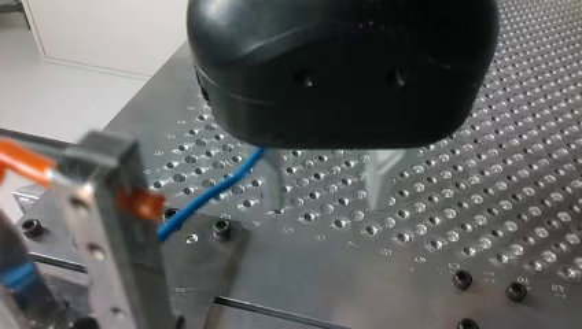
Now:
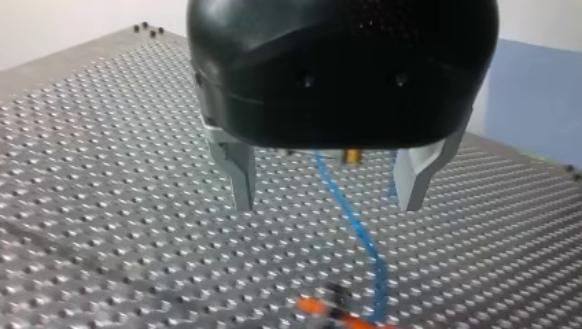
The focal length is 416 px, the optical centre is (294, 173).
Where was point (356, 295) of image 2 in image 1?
out of view
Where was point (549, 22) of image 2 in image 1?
out of view
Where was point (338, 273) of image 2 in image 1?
out of view
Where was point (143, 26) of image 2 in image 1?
out of view
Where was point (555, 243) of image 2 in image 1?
out of view
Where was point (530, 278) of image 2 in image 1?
out of view
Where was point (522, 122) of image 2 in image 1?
out of view
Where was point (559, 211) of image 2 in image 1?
out of view
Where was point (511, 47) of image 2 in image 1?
out of view
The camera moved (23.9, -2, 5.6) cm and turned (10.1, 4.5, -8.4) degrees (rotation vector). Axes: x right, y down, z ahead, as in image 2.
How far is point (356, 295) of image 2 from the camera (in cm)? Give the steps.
Same point in image 1: out of view, so can't triangulate
Depth by eye ≈ 34.1 cm
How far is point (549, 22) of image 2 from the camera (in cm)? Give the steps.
Same point in image 1: out of view, so can't triangulate
Depth by eye ≈ 99.6 cm
